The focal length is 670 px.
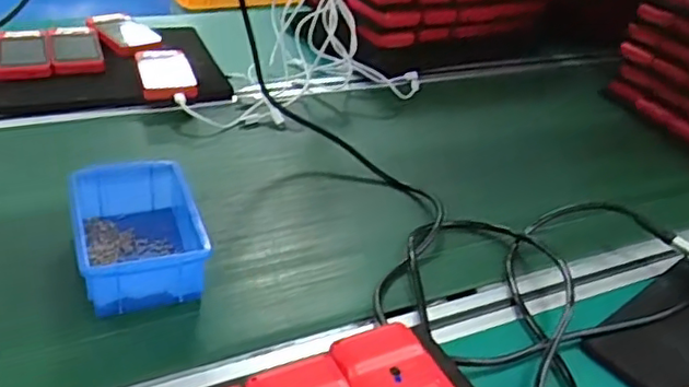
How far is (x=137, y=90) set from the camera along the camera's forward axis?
0.848m

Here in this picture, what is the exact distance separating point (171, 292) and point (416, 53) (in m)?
0.701

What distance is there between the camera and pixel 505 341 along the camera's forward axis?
0.586 metres

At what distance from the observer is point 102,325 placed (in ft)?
1.735

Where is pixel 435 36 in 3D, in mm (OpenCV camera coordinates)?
(154, -264, 1129)

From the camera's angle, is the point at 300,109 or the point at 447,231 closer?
the point at 447,231

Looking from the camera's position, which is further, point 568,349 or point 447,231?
point 447,231

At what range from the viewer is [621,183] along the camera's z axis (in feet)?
3.657

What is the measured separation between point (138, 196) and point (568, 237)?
19.55 inches

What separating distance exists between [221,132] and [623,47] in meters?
0.686

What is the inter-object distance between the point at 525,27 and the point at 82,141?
832 mm

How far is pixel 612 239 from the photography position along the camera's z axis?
74.2 centimetres

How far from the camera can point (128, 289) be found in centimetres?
52.1

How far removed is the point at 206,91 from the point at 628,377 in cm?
62.4

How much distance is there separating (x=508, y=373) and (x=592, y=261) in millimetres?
228

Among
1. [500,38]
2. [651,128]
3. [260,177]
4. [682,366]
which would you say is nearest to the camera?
[682,366]

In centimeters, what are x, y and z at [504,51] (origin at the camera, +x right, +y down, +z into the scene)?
(29.8, -26.3, 124.7)

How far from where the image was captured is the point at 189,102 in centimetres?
84.7

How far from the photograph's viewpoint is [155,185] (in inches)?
25.29

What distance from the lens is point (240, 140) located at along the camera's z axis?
32.71 inches

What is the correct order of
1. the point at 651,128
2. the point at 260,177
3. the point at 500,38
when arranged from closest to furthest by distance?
the point at 260,177 → the point at 651,128 → the point at 500,38

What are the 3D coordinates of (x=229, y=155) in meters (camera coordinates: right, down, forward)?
(-0.140, -0.046, 0.814)

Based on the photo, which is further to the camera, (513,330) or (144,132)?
(144,132)
